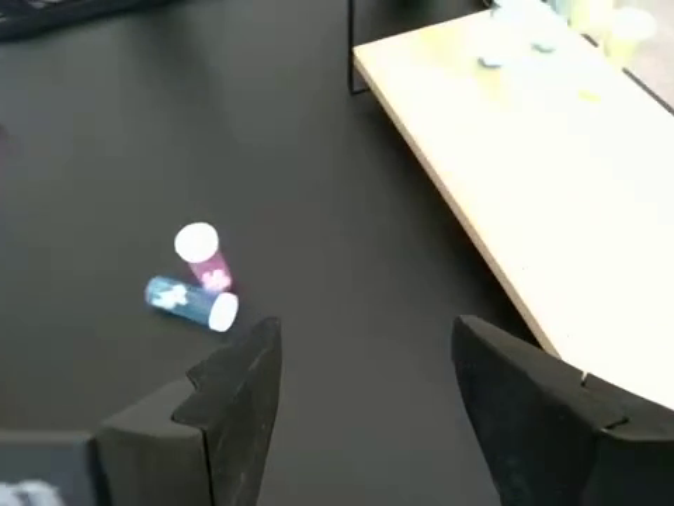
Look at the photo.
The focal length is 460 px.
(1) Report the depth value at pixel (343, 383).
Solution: ~11.8 inches.
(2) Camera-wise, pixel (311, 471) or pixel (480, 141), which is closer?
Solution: Pixel (311, 471).
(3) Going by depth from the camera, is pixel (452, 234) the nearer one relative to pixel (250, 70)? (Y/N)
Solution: Y.
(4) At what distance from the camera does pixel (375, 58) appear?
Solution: ~15.9 inches.
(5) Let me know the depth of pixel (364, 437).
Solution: ~11.1 inches.
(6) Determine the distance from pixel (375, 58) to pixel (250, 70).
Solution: ~5.5 inches.
